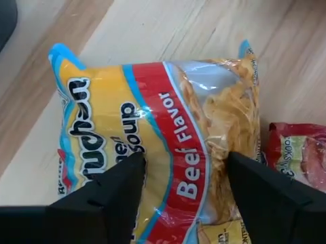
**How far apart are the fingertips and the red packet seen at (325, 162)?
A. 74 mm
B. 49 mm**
A

